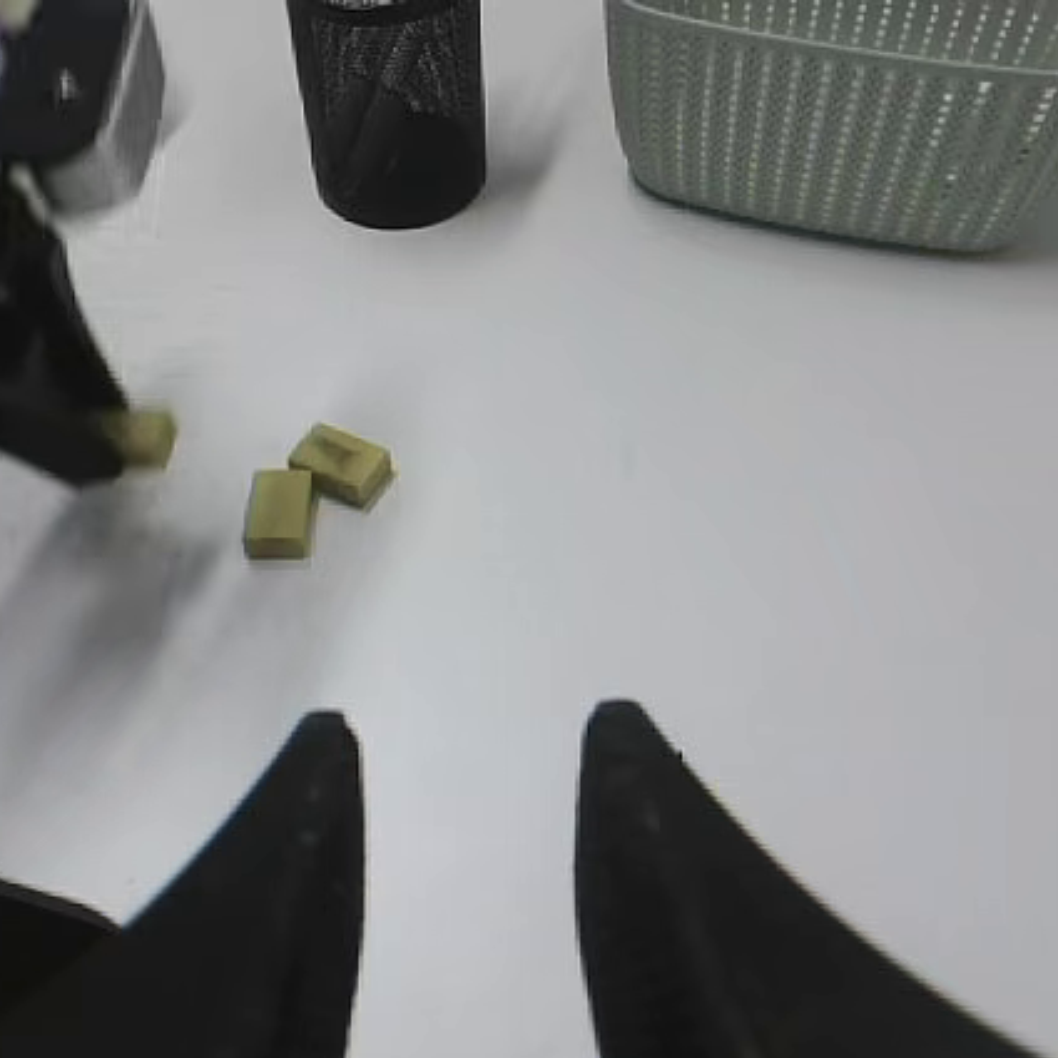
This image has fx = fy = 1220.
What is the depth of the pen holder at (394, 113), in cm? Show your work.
Physical size ~ 7.1 cm
Edge pixels: (304, 114), (484, 114)
Size in the image = 484 - 304 = 180 px
Distance = focal length * physical size / size in the image = 1220 * 7.1 / 180 = 48.1 cm
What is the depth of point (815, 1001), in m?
0.072
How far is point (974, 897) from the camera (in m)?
0.323
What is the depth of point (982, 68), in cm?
40.7
